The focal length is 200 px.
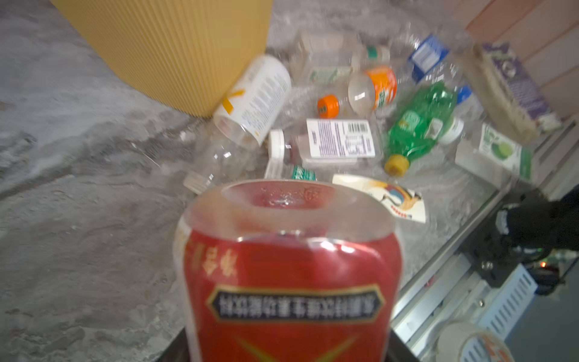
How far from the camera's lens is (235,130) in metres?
0.236

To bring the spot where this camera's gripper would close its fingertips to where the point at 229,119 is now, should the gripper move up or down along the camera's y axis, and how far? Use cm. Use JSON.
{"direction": "up", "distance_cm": 12.0}

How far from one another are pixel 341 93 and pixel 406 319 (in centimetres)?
30.4

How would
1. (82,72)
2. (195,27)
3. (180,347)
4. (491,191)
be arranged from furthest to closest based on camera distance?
(491,191) → (82,72) → (195,27) → (180,347)

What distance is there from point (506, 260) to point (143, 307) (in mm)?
488

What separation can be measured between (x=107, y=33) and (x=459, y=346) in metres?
0.485

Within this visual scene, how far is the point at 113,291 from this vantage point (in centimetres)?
22.5

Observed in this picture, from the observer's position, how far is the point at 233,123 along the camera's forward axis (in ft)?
0.756

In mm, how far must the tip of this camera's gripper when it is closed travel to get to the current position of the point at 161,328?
210

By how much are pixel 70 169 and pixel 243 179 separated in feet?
0.683

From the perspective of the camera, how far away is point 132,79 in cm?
25.3

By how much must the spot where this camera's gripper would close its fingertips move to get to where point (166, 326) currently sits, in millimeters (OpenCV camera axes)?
(-131, 96, 129)

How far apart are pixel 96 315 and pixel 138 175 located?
14.9 centimetres

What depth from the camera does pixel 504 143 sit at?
321 mm

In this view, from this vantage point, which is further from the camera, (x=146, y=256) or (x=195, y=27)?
(x=146, y=256)

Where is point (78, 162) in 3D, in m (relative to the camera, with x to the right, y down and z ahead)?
(-0.256, -0.026, 0.252)

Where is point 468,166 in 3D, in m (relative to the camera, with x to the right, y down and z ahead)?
(0.304, -0.029, 0.335)

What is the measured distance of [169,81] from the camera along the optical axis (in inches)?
8.79

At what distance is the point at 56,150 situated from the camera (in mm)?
251

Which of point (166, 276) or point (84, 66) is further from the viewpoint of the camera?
point (84, 66)

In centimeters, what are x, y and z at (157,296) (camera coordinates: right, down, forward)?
(-14.4, 11.8, 23.0)

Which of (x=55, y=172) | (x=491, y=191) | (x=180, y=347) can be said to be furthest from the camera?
(x=491, y=191)

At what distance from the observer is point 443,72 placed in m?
0.395

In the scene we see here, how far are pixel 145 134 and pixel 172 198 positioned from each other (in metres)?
0.092

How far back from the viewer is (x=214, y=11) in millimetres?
169

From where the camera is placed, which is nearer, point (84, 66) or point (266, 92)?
point (266, 92)

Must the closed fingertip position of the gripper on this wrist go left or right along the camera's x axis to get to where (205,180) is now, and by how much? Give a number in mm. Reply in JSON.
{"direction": "left", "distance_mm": 106}
